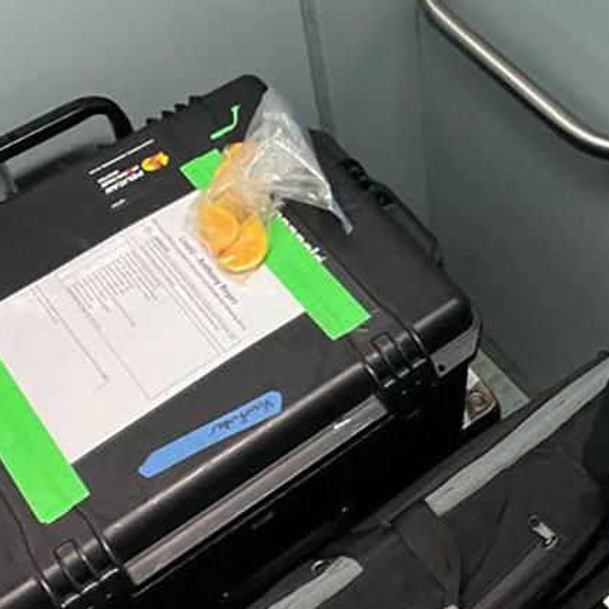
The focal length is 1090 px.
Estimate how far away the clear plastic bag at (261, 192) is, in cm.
95.5
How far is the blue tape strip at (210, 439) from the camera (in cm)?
82.5
